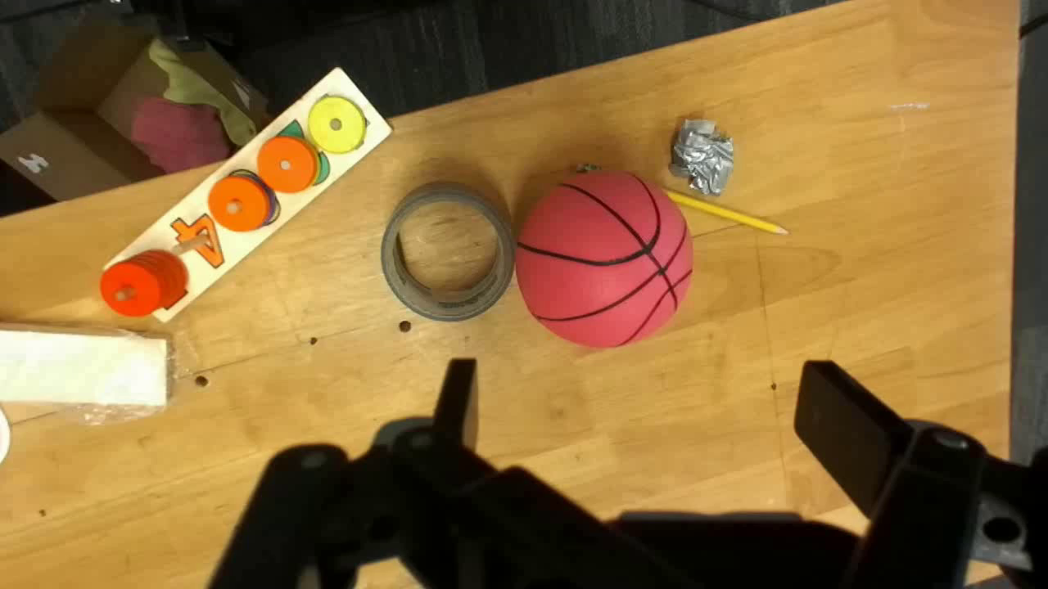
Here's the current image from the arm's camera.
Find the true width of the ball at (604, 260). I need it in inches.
around 4 inches
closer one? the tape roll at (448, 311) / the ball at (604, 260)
the ball
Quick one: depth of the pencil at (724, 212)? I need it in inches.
around 18 inches
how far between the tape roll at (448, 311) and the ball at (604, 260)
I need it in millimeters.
around 132 millimeters
